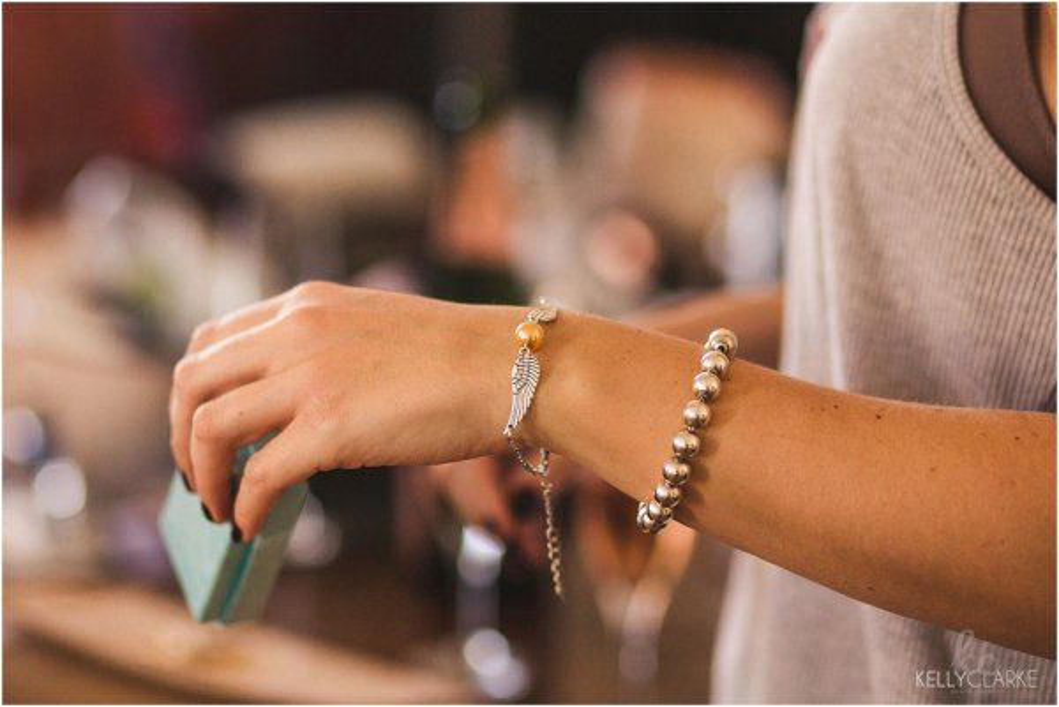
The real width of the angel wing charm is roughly 0.008 m.
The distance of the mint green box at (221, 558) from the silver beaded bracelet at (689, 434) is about 0.200 m.
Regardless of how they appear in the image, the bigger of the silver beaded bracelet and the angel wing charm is the silver beaded bracelet.
